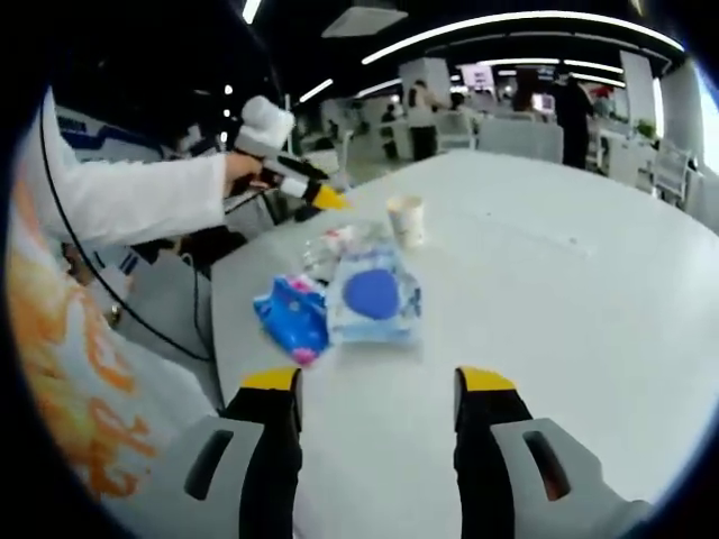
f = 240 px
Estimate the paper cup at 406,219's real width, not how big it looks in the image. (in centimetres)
5.6 centimetres
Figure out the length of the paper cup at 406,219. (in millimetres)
101 millimetres
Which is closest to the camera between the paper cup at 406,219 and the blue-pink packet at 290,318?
the blue-pink packet
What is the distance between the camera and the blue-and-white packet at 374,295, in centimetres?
32.3 centimetres
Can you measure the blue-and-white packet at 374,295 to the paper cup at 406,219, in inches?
5.8 inches
